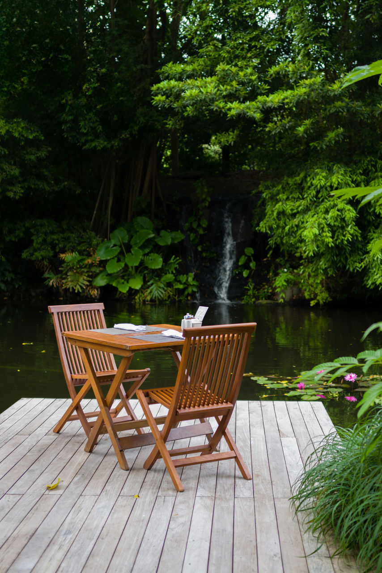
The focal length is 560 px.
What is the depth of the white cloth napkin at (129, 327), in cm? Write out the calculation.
Opposite edges: (114, 324), (146, 329)
Physical span ≈ 21.7 cm
Span in pixels = √((146 - 114)² + (329 - 324)²) = 32 px
Distance = focal length × physical span / span in pixels = 560 × 21.7 / 32 = 379.8 cm
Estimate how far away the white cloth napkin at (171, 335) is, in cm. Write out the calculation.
Opposite edges: (161, 333), (184, 337)
Physical span ≈ 13.8 cm
Span in pixels = √((184 - 161)² + (337 - 333)²) = 23 px
Distance = focal length × physical span / span in pixels = 560 × 13.8 / 23 = 336.0 cm
